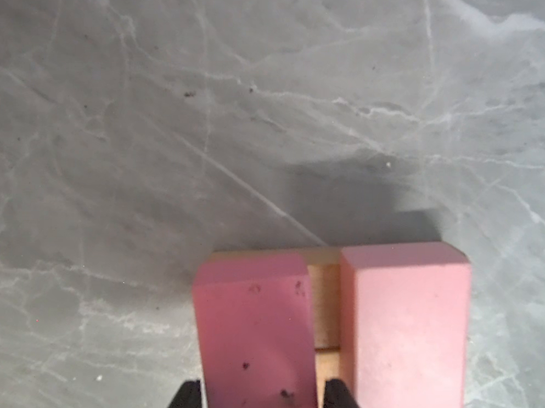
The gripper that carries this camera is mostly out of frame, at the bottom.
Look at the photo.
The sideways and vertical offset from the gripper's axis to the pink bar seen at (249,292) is 2 mm to the left and 28 mm up.
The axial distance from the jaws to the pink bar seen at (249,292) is 8 mm.
